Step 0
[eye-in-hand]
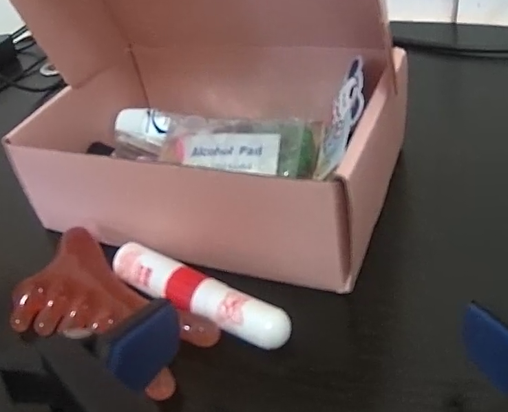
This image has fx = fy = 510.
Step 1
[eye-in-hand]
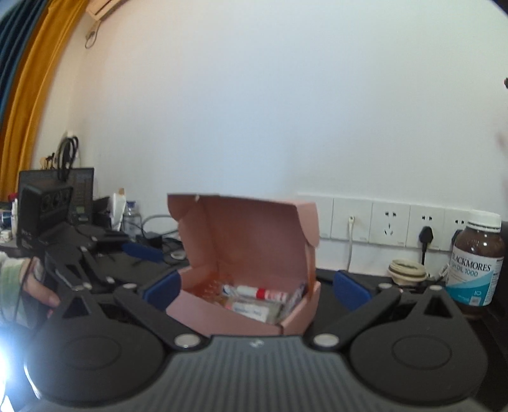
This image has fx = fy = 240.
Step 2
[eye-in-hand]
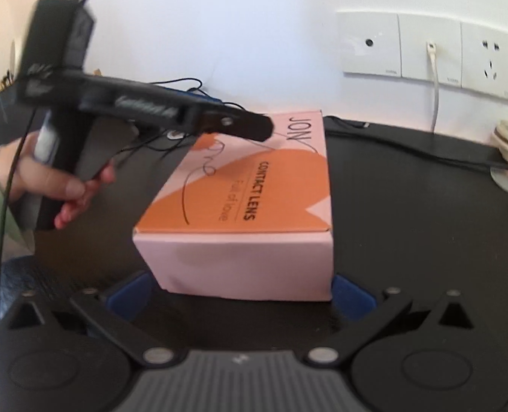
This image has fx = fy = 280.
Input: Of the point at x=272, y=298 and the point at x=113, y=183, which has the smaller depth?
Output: point at x=272, y=298
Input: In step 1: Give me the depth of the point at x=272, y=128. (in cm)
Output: 53.8
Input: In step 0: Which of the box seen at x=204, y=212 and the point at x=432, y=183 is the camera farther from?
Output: point at x=432, y=183
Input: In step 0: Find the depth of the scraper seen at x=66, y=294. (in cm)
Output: 20.8
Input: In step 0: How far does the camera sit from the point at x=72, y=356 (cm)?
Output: 9.2
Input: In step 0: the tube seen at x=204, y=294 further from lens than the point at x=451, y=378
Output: Yep
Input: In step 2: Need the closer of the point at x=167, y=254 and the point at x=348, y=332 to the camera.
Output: point at x=348, y=332
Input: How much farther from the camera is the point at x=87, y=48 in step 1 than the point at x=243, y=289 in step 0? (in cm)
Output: 82.1
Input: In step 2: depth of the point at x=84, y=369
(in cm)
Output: 4.5
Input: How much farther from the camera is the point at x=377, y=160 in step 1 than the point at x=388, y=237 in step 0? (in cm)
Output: 21.9
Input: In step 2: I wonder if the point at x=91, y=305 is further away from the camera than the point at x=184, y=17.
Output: Nope
